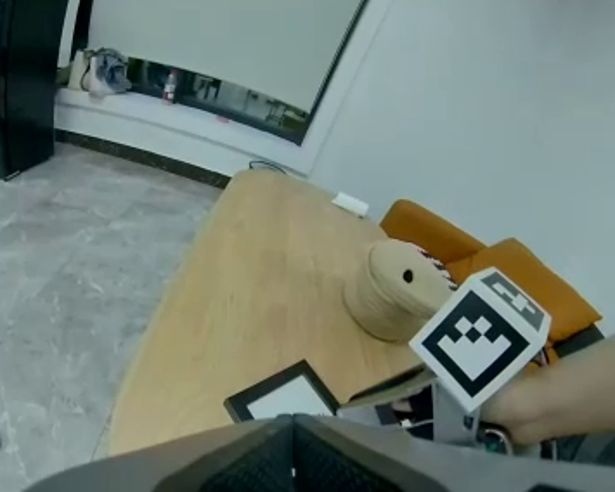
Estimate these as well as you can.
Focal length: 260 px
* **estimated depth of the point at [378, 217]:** 1.66 m
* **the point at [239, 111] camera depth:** 1.65 m
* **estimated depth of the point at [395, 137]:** 1.44 m
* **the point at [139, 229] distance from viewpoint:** 1.01 m
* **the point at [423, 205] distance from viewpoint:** 1.61 m
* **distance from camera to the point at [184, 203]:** 1.32 m
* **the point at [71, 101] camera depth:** 1.20 m
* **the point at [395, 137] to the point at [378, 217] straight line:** 0.49 m
